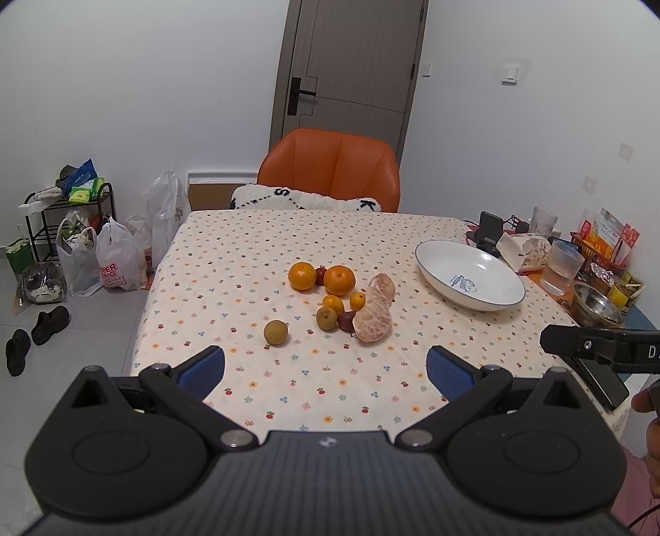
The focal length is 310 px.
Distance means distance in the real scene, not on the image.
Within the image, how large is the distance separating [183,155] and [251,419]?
177.7cm

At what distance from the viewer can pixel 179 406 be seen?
0.069 m

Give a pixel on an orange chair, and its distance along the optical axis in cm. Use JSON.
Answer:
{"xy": [330, 169], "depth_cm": 101.9}

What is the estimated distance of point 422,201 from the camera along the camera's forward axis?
1774mm

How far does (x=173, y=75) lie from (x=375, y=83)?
1.230m

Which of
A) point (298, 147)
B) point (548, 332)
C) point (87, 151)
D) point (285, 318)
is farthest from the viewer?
point (87, 151)

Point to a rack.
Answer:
[62,204]

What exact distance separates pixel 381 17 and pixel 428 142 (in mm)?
906

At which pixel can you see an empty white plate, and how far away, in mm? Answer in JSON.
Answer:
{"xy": [470, 274], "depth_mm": 526}

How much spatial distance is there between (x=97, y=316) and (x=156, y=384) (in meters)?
1.637

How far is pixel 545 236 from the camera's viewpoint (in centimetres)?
67.0

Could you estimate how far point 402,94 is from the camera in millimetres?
1726

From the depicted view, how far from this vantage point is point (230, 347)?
12.35 inches

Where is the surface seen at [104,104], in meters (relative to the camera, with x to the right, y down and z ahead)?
(-1.319, -1.014, 1.233)

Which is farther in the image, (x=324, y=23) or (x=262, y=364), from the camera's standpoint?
(x=324, y=23)

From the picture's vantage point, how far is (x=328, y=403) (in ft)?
0.895

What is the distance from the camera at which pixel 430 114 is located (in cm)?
160.8

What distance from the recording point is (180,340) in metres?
0.308

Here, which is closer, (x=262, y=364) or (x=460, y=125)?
(x=262, y=364)

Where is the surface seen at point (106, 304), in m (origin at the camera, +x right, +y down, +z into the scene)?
(-1.182, 0.156, 1.328)
